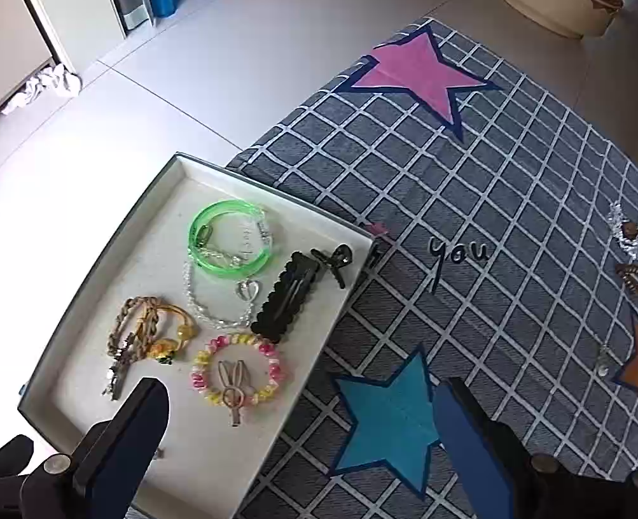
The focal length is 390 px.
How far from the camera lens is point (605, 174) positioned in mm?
435

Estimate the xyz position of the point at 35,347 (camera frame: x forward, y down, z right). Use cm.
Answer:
(82.5, 22.6, -75.5)

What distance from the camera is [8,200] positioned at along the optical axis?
3.212 feet

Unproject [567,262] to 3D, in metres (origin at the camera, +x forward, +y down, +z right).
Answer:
(0.373, -0.001, 0.276)

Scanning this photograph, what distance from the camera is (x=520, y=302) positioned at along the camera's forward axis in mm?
350

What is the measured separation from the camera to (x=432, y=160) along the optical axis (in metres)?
0.407

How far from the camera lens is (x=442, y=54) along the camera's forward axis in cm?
49.4

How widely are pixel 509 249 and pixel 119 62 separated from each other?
1484 millimetres

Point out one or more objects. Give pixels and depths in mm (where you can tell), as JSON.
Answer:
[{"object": "cloth", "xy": [501, 228], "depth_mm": 382}, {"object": "green bangle", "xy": [231, 242]}, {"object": "clear bead chain", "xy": [215, 308]}, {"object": "black hair clip", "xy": [291, 302], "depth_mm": 328}, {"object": "shallow white tray", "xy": [100, 279], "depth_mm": 316}, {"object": "pink-yellow coil band", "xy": [237, 372]}]

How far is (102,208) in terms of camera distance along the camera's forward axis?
3.232 feet

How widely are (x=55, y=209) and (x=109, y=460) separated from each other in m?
1.187

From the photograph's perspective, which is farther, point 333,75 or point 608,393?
point 333,75

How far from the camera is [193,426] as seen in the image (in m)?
0.284

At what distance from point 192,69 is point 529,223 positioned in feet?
4.025

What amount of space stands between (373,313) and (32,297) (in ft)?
3.283

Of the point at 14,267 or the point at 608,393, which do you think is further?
the point at 14,267

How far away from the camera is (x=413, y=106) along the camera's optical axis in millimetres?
439

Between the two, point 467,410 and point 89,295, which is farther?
point 89,295
